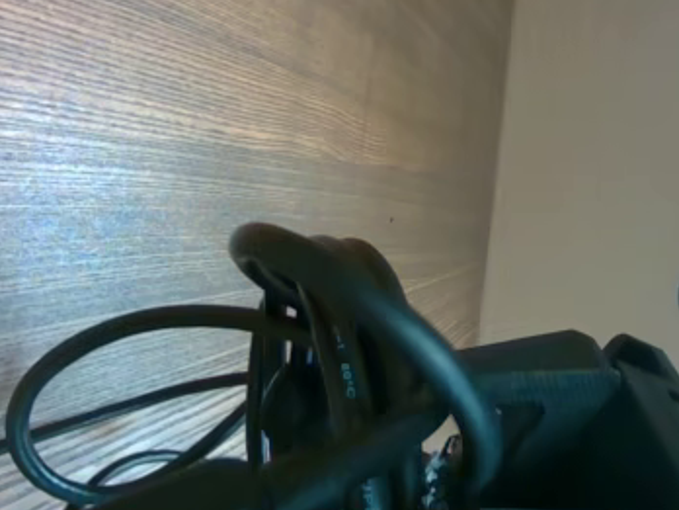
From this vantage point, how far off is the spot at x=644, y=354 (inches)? Approx. 6.4in
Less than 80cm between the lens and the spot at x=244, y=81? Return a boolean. True
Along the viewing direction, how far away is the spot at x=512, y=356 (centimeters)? Approx. 14.4cm
